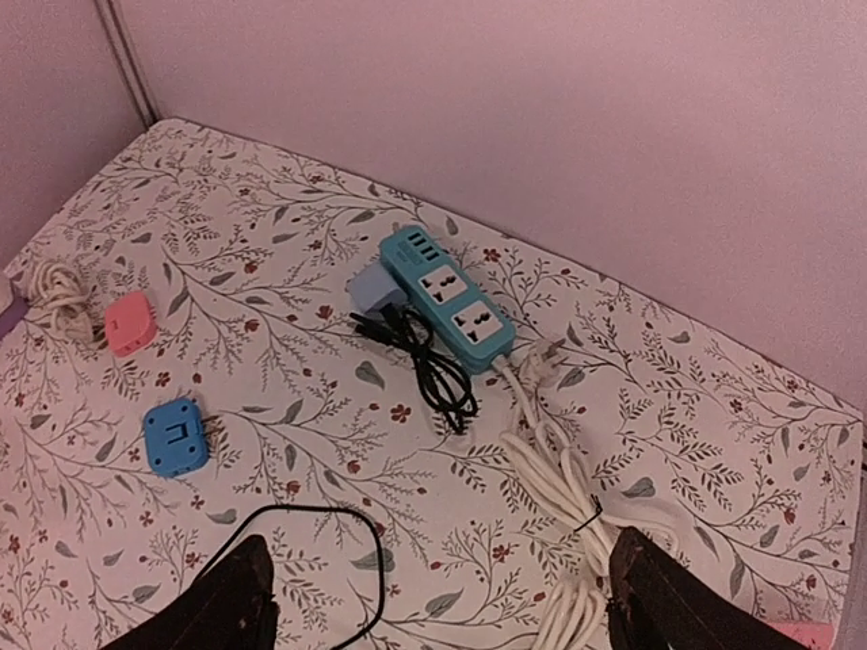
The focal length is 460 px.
Input: Camera's view: is leftward or rightward the way to push the teal power strip so it ends up touching the pink cube power socket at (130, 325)?
Output: leftward
Input: Suppose a grasp at the current spot misses the pink cube power socket. Seen from the camera, which side of the pink cube power socket did the empty grasp land on, right or left?
Output: right
